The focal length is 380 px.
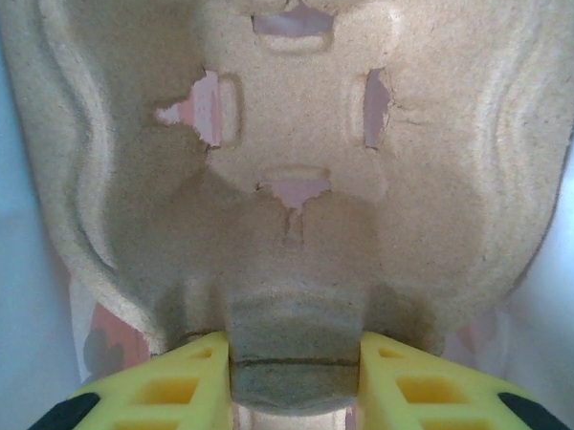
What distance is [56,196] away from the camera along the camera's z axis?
71 millimetres

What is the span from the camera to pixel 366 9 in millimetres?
88

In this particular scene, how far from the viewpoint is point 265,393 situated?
84 mm

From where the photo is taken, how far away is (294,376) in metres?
0.084

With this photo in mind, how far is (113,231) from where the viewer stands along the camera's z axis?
0.079 metres

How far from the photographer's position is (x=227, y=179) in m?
0.112

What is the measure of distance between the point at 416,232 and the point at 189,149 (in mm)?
63

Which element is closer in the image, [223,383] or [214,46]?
[223,383]

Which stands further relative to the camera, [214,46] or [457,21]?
[214,46]

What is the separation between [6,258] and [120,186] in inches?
0.93

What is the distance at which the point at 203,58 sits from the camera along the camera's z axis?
0.100 meters

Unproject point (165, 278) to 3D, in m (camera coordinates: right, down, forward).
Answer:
(-0.028, 0.015, 0.086)

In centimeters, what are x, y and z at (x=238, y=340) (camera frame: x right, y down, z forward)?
(-1.1, 2.8, 8.2)

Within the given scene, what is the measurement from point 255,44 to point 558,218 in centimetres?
8.3

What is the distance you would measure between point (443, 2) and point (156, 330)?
0.094 metres

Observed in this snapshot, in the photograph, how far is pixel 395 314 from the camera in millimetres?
89
